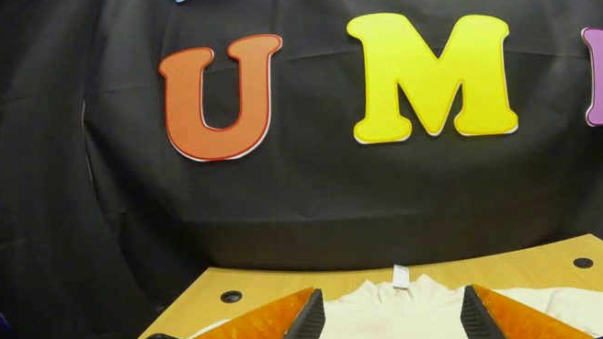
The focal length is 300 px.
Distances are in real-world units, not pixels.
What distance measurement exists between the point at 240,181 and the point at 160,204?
0.24m

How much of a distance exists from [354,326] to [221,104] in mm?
550

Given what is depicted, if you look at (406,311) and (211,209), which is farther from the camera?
(211,209)

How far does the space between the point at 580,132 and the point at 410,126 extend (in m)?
0.42

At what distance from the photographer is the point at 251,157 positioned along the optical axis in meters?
0.61

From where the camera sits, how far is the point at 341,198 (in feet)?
1.92

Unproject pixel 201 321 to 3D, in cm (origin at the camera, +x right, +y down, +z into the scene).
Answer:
(-22.9, 33.1, 50.0)

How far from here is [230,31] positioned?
23.47 inches

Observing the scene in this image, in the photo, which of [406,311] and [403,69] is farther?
[403,69]

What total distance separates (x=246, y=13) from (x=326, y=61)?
24.7 centimetres

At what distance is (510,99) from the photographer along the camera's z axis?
473 millimetres

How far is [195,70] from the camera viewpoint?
618 mm

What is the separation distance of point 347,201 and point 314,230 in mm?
101

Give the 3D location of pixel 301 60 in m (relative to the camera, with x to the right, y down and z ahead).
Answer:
(-0.013, -0.249, 0.565)

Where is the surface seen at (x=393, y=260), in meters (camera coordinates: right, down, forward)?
(0.199, 0.238, 0.617)

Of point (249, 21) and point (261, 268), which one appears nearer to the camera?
point (249, 21)

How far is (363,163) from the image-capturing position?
564mm

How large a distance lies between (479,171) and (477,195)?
60mm

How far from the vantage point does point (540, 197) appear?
1.619 ft

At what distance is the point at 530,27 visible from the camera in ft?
1.42

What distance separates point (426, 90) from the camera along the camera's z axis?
511 mm
